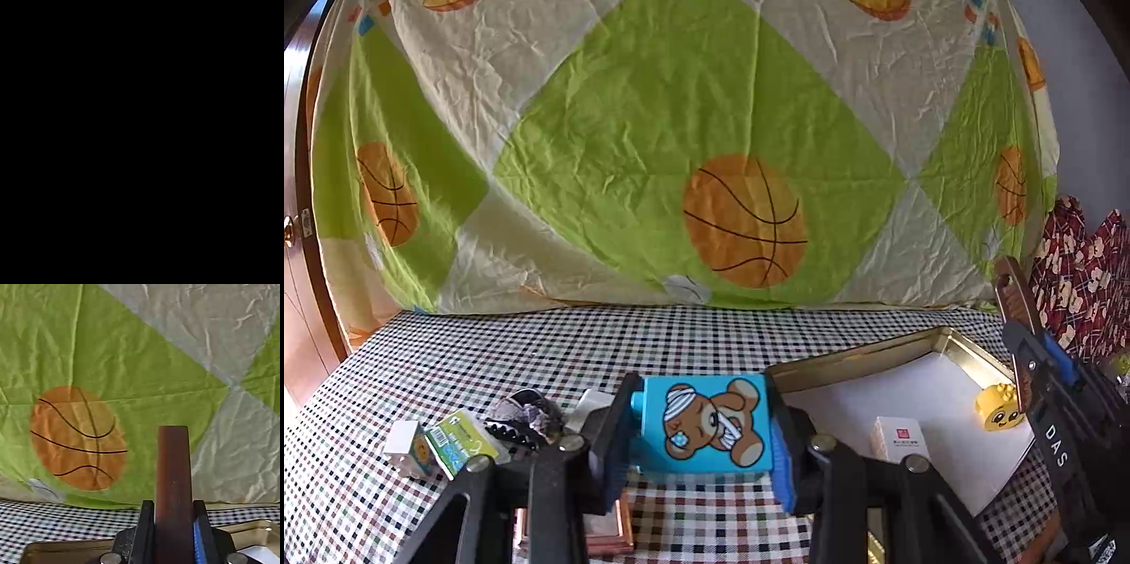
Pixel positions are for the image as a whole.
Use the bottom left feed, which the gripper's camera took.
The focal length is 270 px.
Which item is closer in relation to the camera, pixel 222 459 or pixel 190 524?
pixel 190 524

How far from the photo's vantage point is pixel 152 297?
1.238ft

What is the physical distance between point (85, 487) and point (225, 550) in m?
0.35

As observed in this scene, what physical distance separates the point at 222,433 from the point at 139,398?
139 millimetres

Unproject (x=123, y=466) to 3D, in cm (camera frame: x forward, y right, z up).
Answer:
(40.2, -2.5, -6.5)

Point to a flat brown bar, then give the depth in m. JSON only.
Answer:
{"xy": [172, 523], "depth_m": 0.101}

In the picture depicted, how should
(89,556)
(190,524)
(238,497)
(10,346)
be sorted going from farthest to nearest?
(238,497), (10,346), (89,556), (190,524)

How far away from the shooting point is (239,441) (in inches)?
15.68

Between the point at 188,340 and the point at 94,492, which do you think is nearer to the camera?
the point at 188,340

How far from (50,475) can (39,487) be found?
0.158 feet

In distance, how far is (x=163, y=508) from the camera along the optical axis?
0.11 meters

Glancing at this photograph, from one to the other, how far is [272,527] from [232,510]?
138mm

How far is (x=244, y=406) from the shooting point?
1.287 feet

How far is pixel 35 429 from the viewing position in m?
0.40

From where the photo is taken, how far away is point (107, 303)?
378 millimetres

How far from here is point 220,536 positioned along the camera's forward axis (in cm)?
8.9

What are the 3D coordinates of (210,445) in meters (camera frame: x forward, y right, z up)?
(0.399, 0.109, -0.032)

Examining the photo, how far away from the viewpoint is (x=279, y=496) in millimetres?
409
